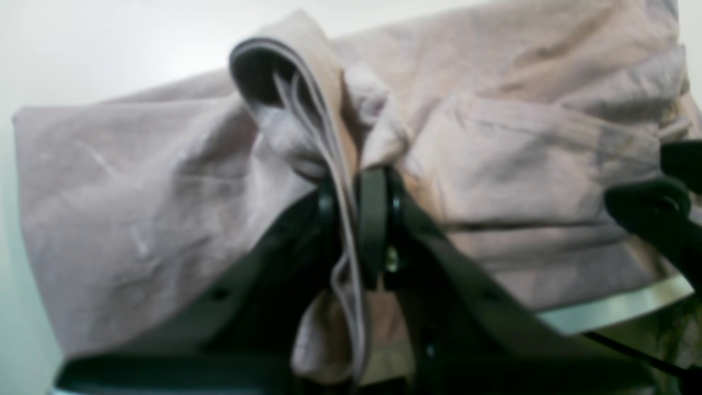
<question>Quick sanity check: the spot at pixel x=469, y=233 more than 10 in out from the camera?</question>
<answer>no</answer>
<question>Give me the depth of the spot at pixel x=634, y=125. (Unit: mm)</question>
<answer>173 mm</answer>
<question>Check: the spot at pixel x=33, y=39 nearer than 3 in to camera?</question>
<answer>no</answer>
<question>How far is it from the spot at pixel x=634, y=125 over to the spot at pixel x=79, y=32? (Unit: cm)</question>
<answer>33.0 cm</answer>
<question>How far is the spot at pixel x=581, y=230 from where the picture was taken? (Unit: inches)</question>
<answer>6.9 in</answer>
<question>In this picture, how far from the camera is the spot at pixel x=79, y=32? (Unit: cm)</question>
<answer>17.0 cm</answer>
